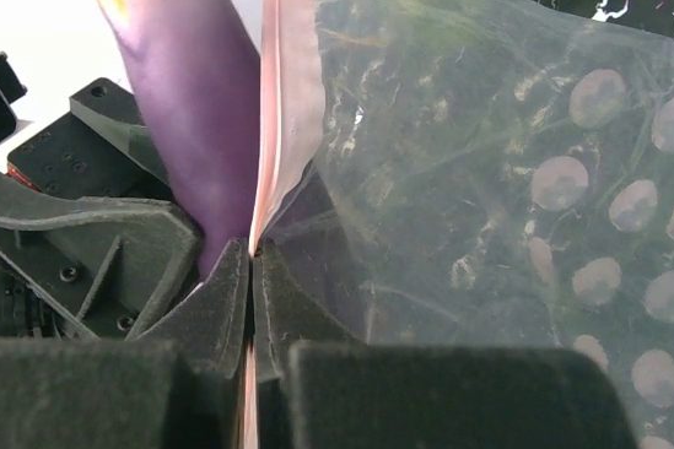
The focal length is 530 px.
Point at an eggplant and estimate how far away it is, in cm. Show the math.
Pixel: (187, 64)
Edges: (129, 82), (250, 37)
Size in pixels = √((250 − 129)² + (82 − 37)²) = 129 px
Physical size ≈ 3.7 cm
Distance from the camera = focal length × physical size ÷ size in pixels = 530 × 3.7 ÷ 129 = 15.2 cm
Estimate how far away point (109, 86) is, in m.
0.255
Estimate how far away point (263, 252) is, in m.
0.126
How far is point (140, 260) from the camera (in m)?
0.177
